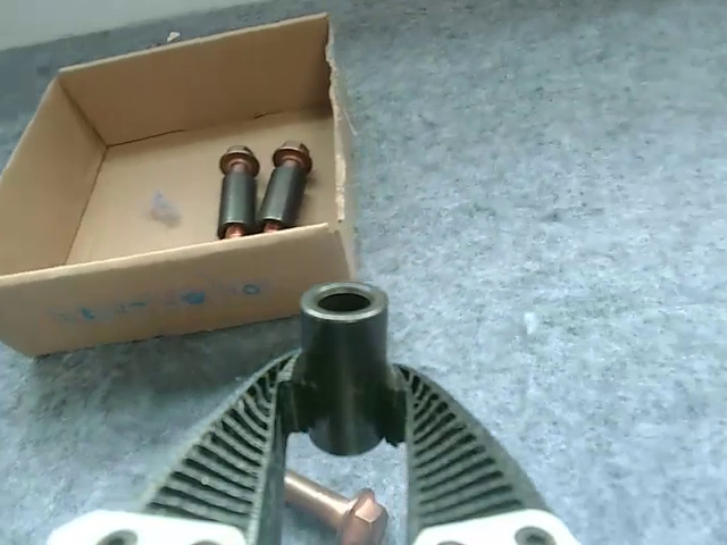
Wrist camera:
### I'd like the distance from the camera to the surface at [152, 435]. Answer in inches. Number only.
7.9

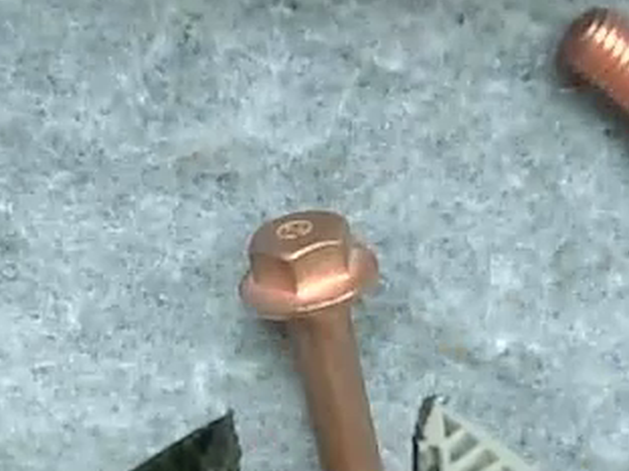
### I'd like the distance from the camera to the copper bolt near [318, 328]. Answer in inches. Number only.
5.2

